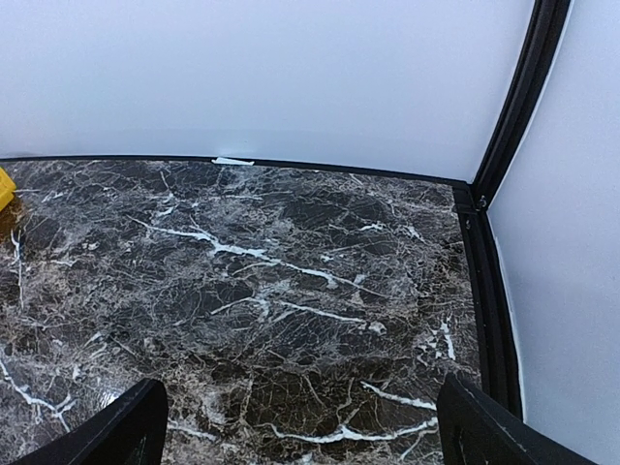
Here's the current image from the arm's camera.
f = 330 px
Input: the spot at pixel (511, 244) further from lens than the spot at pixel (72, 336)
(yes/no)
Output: yes
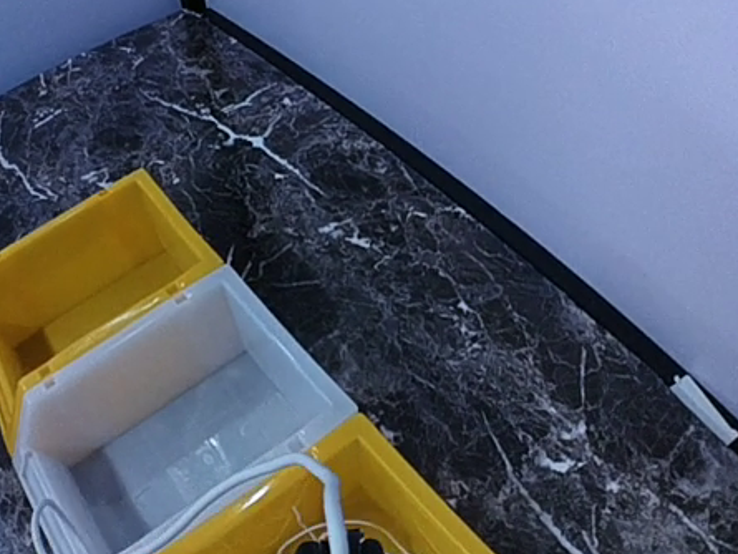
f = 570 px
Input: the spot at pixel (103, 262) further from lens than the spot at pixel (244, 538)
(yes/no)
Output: yes
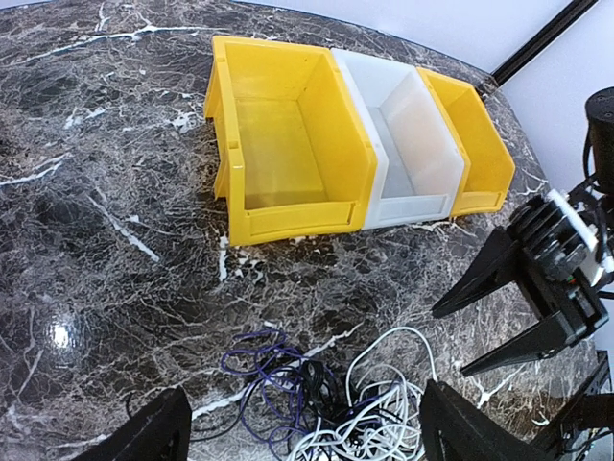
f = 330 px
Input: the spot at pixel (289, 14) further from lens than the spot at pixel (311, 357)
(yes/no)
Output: yes
